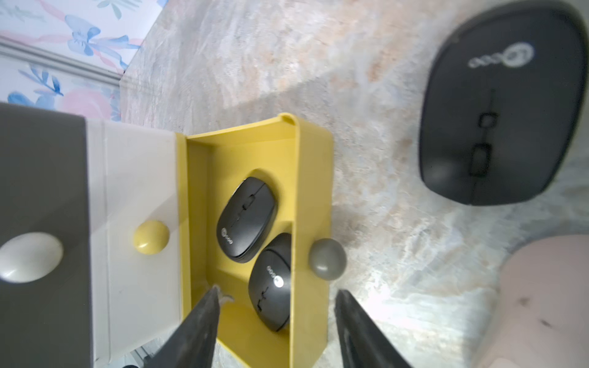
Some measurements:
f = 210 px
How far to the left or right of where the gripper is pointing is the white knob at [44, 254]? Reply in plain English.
With respect to the gripper tips, the lateral displacement of the white knob at [44, 254] is 16.5 centimetres to the left.

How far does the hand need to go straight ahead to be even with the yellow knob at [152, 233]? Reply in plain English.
Moving straight along its axis, the tool tip reaches the level of the yellow knob at [152, 233] after 8.7 centimetres.

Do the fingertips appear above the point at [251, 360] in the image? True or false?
True.

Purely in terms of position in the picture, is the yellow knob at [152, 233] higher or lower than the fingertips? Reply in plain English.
In the picture, the yellow knob at [152, 233] appears higher than the fingertips.

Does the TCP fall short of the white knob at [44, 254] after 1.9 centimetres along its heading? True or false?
True

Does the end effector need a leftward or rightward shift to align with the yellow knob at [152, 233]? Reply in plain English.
To reach the yellow knob at [152, 233], the hand has to go left.

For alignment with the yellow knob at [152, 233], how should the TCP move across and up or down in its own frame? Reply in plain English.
The in-plane displacement from the gripper axis to the yellow knob at [152, 233] amounts to 12.0 centimetres to the left and 3.4 centimetres down.

